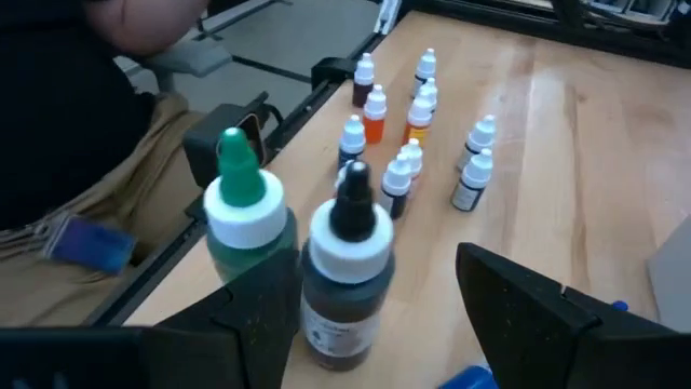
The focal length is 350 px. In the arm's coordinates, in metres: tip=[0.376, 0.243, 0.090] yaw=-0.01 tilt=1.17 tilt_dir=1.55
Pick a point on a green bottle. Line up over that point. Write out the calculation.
Green bottle: pixel (243, 216)
Going straight down, the gripper lands at: (379, 268)
Offset right in the picture ≈ -0.044 m
Offset up in the picture ≈ 0.012 m
Picture right, in the arm's axes = (cos(yaw), sin(yaw)) = (cos(-0.01), sin(-0.01)) = (1.000, -0.010)
Picture up, in the arm's axes = (-sin(yaw), cos(yaw)) = (0.010, 1.000)
Move = offset right × picture right + offset up × picture up = -0.044 × (1.000, -0.010) + 0.012 × (0.010, 1.000) = (-0.044, 0.012) m
New position = tip + move = (0.376, 0.243) + (-0.044, 0.012) = (0.332, 0.255) m
Distance to move = √((-0.044)² + 0.012²) = 0.046 m
Already lined up (within 0.02 m)? 0.046 ≥ 0.02, so no
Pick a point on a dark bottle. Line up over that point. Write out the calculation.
Dark bottle: pixel (346, 269)
Going straight down, the gripper lands at: (379, 268)
Offset right in the picture ≈ -0.011 m
Offset up in the picture ≈ -0.003 m
Picture right, in the arm's axes = (cos(yaw), sin(yaw)) = (cos(-0.01), sin(-0.01)) = (1.000, -0.010)
Picture up, in the arm's axes = (-sin(yaw), cos(yaw)) = (0.010, 1.000)
Move = offset right × picture right + offset up × picture up = -0.011 × (1.000, -0.010) + (-0.003) × (0.010, 1.000) = (-0.011, -0.003) m
New position = tip + move = (0.376, 0.243) + (-0.011, -0.003) = (0.365, 0.240) m
Distance to move = √((-0.011)² + (-0.003)²) = 0.011 m
Already lined up (within 0.02 m)? 0.011 < 0.02, so yes
